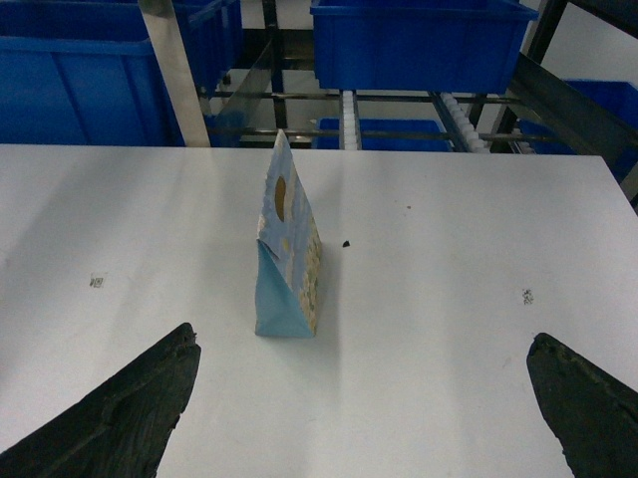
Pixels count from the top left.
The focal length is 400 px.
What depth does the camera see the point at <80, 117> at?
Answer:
It's 24.0 inches away.
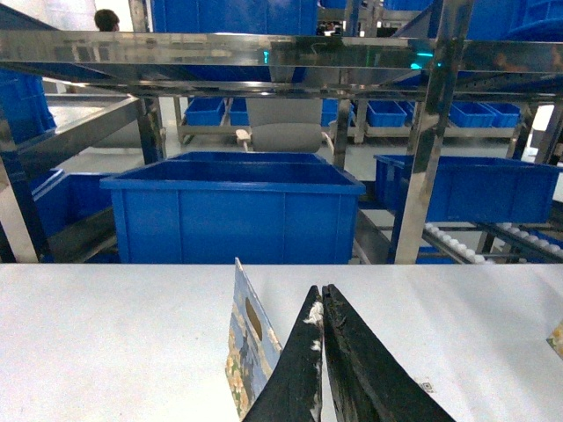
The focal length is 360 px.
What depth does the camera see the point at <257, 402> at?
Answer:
It's 2.5 inches away.
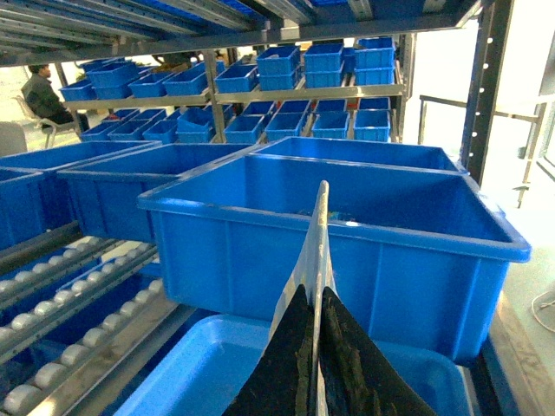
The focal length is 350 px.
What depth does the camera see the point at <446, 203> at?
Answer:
It's 27.4 inches away.
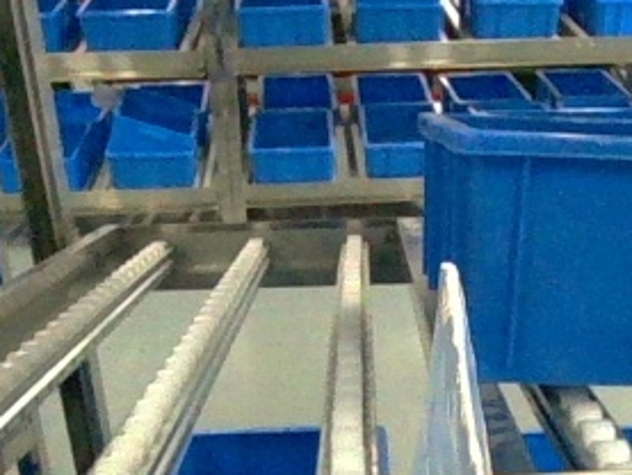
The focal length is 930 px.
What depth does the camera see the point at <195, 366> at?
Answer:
It's 32.9 inches away.
